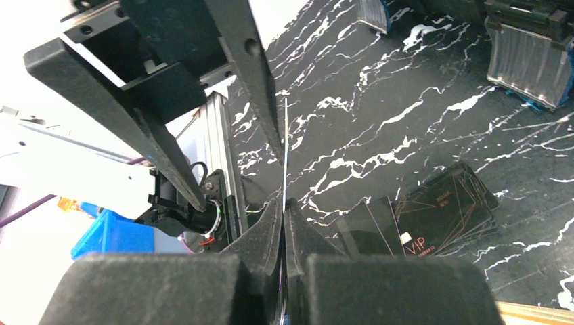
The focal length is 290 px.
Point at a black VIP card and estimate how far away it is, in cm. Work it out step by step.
Location: (367, 226)
Endpoints: (342, 239), (396, 224)
Size in the image = √((396 - 342)² + (239 - 224)²) = 56 px
Actual size ≈ 6.7 cm
Distance = focal length × actual size / size in the image = 290 × 6.7 / 56 = 34.7 cm
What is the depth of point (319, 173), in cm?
41.3
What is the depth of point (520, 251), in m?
0.241
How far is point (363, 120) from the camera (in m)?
0.392
